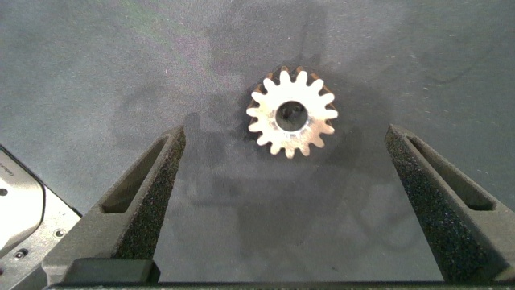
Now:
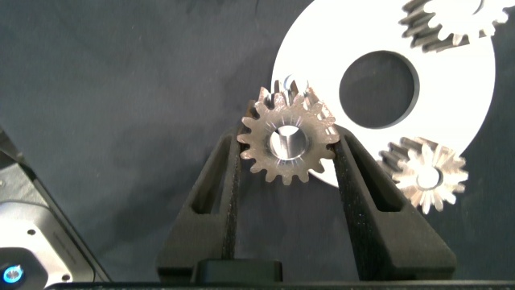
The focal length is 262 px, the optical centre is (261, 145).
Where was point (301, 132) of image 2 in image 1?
moved
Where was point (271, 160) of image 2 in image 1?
moved
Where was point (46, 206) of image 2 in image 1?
out of view
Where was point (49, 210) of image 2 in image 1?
out of view
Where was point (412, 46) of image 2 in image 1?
out of view
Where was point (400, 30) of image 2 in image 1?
out of view
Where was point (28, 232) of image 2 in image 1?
out of view
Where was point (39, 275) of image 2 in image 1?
out of view
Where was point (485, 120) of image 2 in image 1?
out of view
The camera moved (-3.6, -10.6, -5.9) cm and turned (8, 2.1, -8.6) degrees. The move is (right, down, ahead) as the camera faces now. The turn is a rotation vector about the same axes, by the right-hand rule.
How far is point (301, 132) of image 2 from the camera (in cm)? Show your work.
Match in image 1: it moved, so can't triangulate
Depth by eye ≈ 11.1 cm
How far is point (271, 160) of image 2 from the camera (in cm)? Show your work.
Match in image 1: it moved, so can't triangulate
Depth by eye ≈ 11.1 cm
